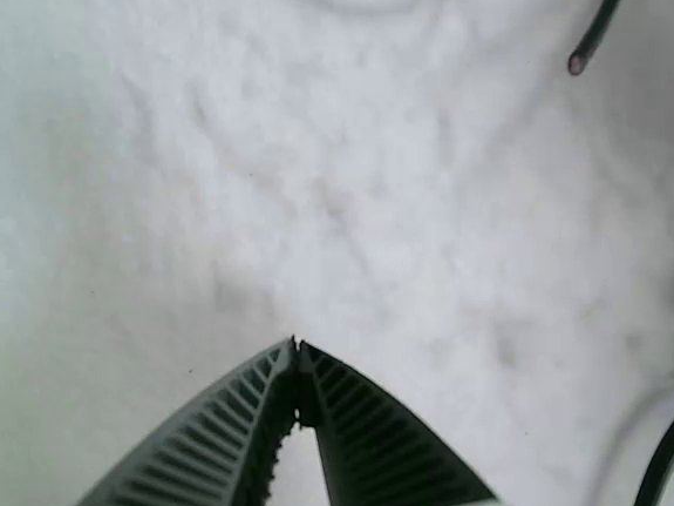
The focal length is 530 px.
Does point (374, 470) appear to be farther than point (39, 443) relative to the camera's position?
No

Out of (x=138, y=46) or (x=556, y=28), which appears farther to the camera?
(x=138, y=46)

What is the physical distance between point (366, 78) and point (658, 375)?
0.114 meters

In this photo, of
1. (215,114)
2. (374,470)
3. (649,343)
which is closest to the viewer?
(374,470)

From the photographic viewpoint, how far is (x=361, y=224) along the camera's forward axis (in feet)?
0.514

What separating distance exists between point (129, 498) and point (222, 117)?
0.118 meters

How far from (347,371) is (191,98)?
0.105 m

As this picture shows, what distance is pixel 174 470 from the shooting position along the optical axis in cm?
8.4

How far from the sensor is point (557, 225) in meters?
0.146

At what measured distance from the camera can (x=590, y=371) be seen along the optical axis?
144 mm

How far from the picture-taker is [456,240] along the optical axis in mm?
151

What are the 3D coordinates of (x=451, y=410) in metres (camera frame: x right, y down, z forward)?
(0.033, 0.045, 0.150)

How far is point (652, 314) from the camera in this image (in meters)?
0.141

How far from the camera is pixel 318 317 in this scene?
0.158 m

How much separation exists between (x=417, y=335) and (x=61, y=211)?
0.123 metres

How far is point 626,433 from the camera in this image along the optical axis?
0.142m

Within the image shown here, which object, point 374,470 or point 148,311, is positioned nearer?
point 374,470

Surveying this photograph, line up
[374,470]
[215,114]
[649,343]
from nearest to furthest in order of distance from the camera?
[374,470], [649,343], [215,114]

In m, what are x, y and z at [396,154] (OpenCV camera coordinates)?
(0.017, -0.029, 0.155)

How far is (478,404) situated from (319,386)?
61 mm

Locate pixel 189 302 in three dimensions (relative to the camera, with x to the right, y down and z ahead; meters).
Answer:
(-0.047, 0.016, 0.166)

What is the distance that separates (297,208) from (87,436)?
0.101 m

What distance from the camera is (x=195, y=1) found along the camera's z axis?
0.554ft
